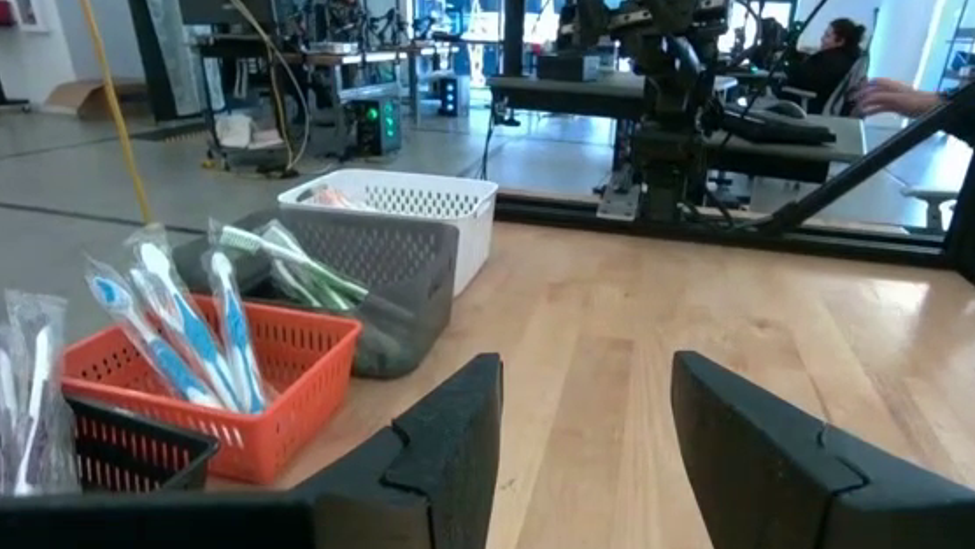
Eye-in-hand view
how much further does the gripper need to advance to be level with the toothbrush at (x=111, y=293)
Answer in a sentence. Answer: The toothbrush at (x=111, y=293) lies ahead of the gripper tips, along the gripper axis, by 239 millimetres.
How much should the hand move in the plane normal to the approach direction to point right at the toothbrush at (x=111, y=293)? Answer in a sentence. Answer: The in-plane displacement from the gripper axis to the toothbrush at (x=111, y=293) amounts to 282 millimetres to the left and 82 millimetres down.
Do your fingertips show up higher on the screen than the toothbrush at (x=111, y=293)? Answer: No.
